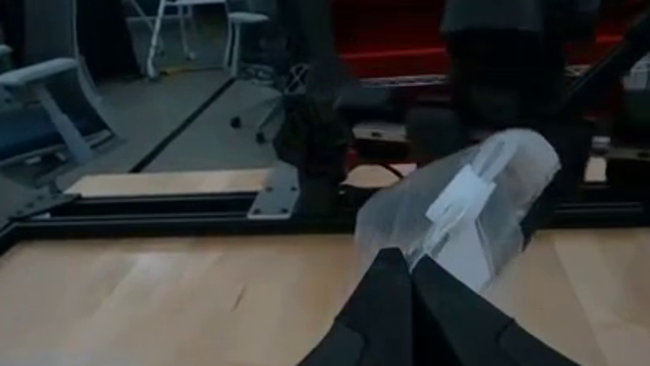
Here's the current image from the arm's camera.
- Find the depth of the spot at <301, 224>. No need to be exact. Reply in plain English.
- Somewhere near 585 mm.
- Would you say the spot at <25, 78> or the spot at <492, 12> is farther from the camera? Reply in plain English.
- That would be the spot at <25, 78>.
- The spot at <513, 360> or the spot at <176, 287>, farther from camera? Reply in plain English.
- the spot at <176, 287>
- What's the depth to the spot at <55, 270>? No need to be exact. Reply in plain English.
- Approximately 581 mm.
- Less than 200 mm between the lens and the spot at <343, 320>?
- Yes
